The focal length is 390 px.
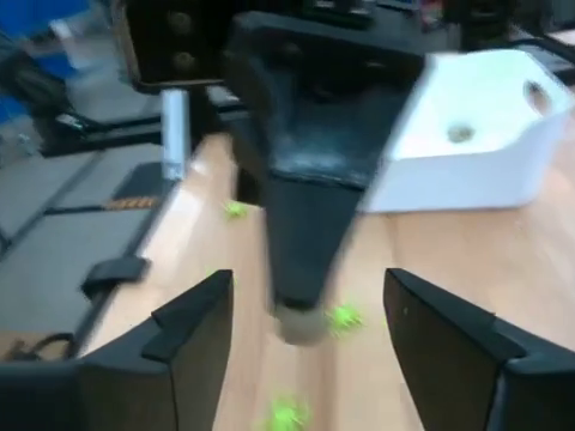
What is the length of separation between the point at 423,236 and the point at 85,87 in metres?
4.082

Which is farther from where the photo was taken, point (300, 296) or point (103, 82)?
point (103, 82)

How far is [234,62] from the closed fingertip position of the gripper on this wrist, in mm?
70

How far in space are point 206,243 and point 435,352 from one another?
29.2 centimetres

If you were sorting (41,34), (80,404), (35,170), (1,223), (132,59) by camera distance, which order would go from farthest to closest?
(41,34) → (35,170) → (1,223) → (132,59) → (80,404)

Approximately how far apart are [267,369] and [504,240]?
0.194 m

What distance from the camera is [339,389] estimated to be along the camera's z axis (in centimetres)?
22.2

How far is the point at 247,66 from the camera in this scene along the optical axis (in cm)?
11.4

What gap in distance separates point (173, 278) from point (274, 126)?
0.809ft

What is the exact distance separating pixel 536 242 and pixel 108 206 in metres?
2.181

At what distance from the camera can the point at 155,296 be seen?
310 mm

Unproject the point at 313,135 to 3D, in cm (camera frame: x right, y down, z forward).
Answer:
(0.7, -2.2, 10.9)

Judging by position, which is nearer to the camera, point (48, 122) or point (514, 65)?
point (514, 65)

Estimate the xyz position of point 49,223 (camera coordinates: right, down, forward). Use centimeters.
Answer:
(-133.9, 4.4, 210.6)

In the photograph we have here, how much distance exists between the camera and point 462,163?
0.291 metres

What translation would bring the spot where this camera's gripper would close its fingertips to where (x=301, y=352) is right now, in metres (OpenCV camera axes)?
(0.003, 0.068, 0.136)

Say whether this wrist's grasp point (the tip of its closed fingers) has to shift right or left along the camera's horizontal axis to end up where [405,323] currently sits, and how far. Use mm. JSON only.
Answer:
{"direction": "right", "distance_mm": 22}

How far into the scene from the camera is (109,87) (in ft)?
11.418

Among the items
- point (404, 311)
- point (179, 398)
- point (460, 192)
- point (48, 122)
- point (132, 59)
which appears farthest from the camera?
point (48, 122)

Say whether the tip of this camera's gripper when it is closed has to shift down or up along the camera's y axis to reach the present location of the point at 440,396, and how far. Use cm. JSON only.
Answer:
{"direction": "down", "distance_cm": 1.7}

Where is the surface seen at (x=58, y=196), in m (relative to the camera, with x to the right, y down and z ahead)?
(-1.435, -0.116, 2.344)

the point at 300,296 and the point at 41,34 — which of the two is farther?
the point at 41,34

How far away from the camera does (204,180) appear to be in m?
0.446

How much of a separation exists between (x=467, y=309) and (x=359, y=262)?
221mm

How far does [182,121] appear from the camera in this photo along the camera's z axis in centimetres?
47.6

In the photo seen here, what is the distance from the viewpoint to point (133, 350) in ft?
0.200

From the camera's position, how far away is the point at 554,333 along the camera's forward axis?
226 millimetres
